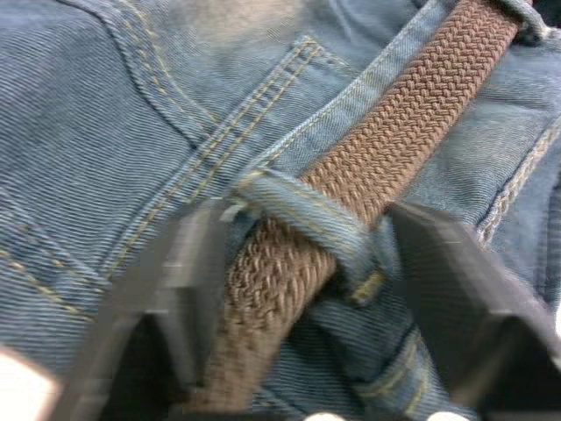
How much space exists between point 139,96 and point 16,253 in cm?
5.8

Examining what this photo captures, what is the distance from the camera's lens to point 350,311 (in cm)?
8.6

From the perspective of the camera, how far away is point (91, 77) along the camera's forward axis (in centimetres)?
10.3

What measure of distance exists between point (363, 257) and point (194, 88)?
81mm

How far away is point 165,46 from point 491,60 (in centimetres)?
12.9

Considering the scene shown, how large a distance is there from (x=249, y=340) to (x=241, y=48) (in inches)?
4.38

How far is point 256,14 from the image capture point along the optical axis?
15.0 centimetres

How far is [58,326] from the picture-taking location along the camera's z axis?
0.257 feet

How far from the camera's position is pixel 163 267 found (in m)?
0.06

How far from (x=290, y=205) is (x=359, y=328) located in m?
0.04

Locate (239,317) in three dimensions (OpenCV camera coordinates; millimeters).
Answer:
(-9, 24, 79)

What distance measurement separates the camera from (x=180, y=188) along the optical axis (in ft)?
0.34

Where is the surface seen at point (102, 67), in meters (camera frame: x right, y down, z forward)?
(-0.054, -0.044, 0.106)

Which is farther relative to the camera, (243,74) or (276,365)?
(243,74)

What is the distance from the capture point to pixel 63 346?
0.08 metres

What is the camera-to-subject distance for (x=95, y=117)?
0.331 feet

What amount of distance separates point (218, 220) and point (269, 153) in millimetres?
46

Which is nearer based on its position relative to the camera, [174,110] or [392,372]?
[392,372]

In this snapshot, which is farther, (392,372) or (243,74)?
(243,74)

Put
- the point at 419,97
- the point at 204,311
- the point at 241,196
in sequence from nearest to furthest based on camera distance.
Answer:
the point at 204,311
the point at 241,196
the point at 419,97

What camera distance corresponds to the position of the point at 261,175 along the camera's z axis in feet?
0.31

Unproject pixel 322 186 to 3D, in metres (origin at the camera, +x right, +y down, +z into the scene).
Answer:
(0.012, -0.006, 0.096)

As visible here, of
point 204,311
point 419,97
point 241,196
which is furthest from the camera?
point 419,97
